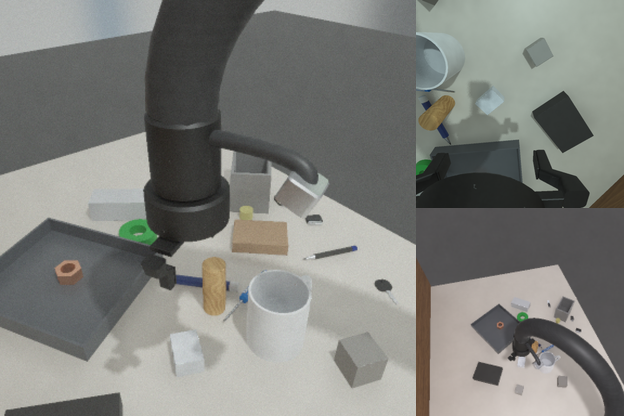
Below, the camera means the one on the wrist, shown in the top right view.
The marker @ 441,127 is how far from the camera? 0.353 m.
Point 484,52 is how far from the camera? 0.303 m.
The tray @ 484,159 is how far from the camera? 0.416 m.
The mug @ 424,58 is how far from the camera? 0.293 m.
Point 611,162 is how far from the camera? 0.456 m.
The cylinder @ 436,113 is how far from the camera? 0.266 m.
